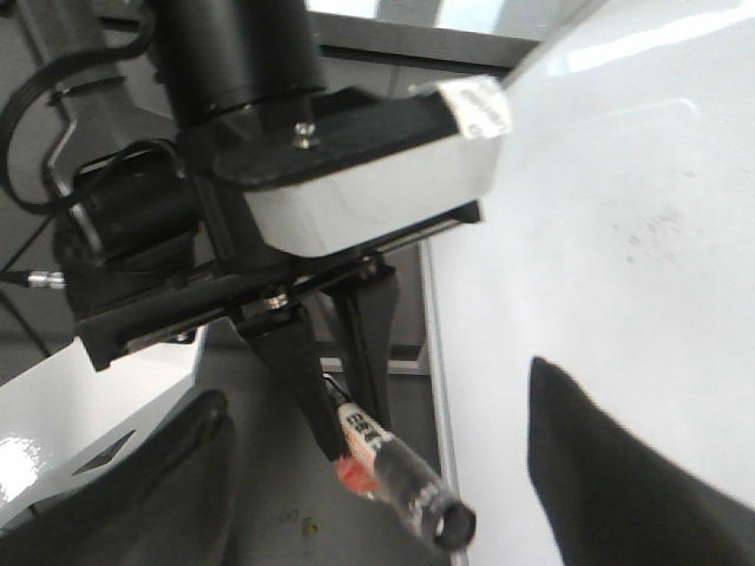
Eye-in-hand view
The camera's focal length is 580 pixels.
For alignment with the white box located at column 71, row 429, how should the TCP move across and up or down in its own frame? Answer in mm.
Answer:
238 left / 203 down
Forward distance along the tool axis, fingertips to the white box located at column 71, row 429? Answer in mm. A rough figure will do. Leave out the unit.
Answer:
280
